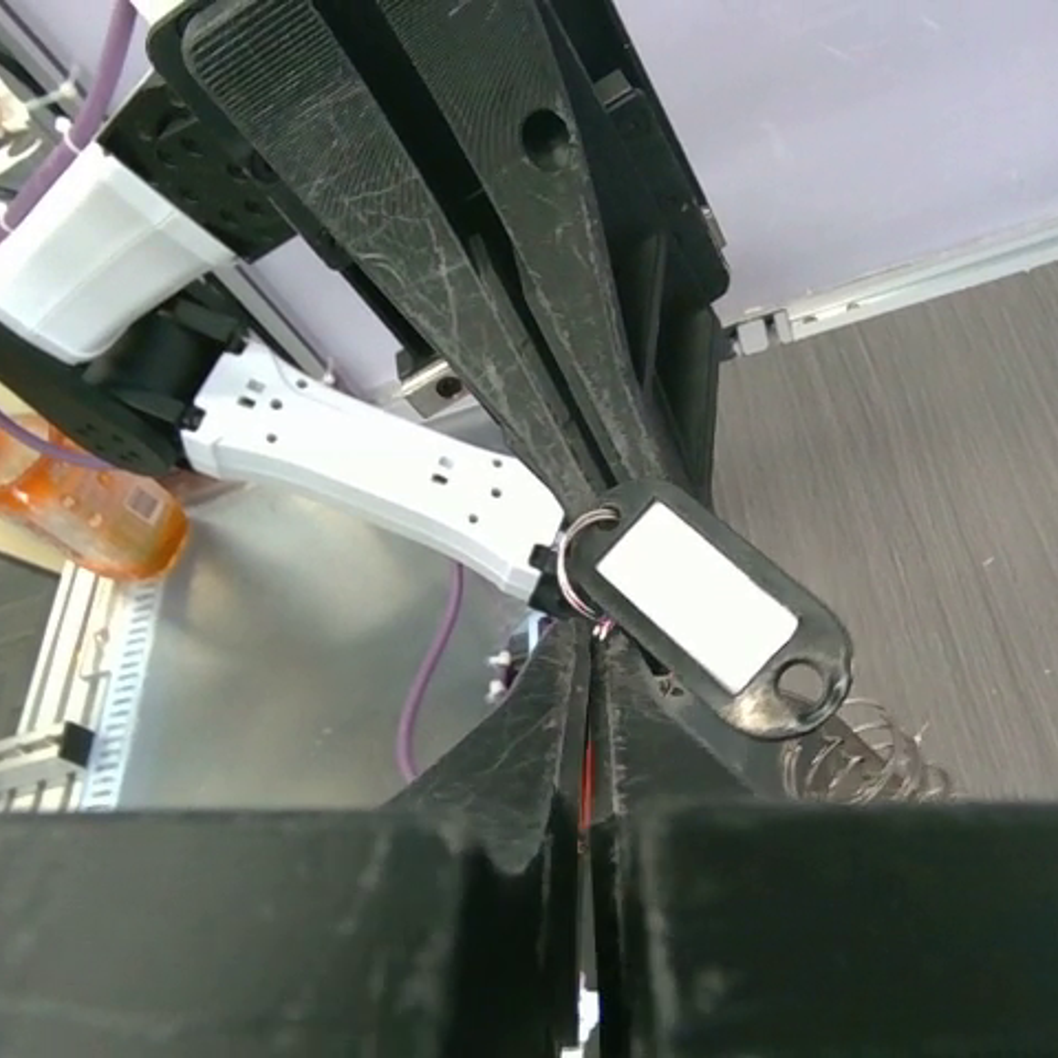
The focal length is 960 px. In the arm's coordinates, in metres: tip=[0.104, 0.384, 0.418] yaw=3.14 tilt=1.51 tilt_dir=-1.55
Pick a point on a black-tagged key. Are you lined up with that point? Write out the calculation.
Black-tagged key: at (688, 589)
Spot straight below the gripper: (872, 1040)
Error right in the image ≈ 0.018 m, after correcting for the viewing angle (in raw pixels, the point is left of the landing spot)
Error up in the image ≈ 0.003 m
Image right, in the arm's axes = (cos(yaw), sin(yaw)) = (cos(3.14), sin(3.14)) = (-1.000, 0.002)
Image up, in the arm's axes = (-sin(yaw), cos(yaw)) = (-0.002, -1.000)
Move = error right × image right + error up × image up = 0.018 × (-1.000, 0.002) + 0.003 × (-0.002, -1.000) = (-0.018, -0.003) m
New position = tip + move = (0.104, 0.384) + (-0.018, -0.003) = (0.086, 0.381) m
Length of the move = √((-0.018)² + (-0.003)²) = 0.018 m
Lined up (within 0.02 m)? 0.018 < 0.02, so yes
